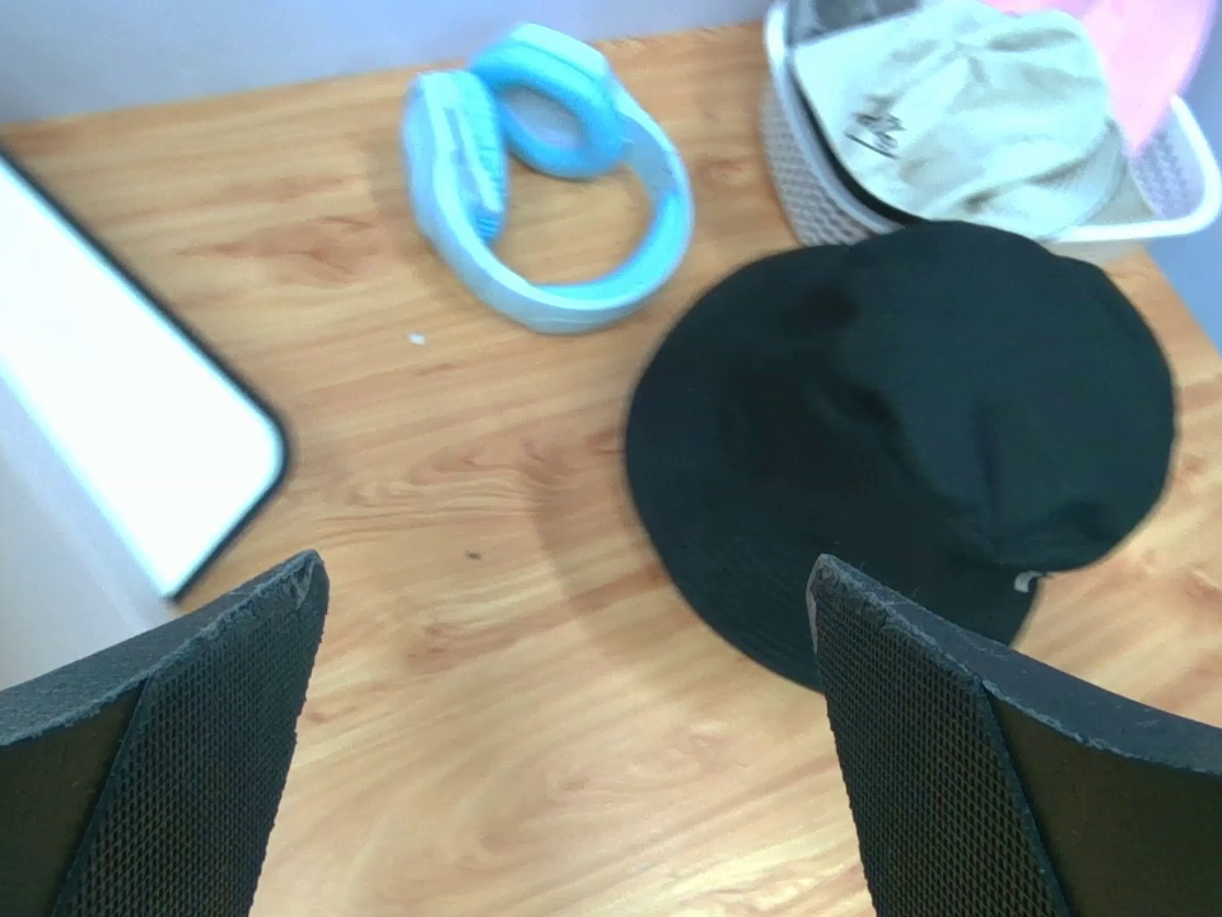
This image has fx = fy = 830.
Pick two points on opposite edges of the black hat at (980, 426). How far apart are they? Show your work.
Actual span ≈ 23.6 cm
Opposite edges: (638, 508), (1171, 381)
Span in pixels = sqrt((1171 - 638)^2 + (508 - 381)^2) = 548 px
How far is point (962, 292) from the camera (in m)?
0.332
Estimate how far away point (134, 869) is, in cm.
8.4
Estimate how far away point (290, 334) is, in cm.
53.6
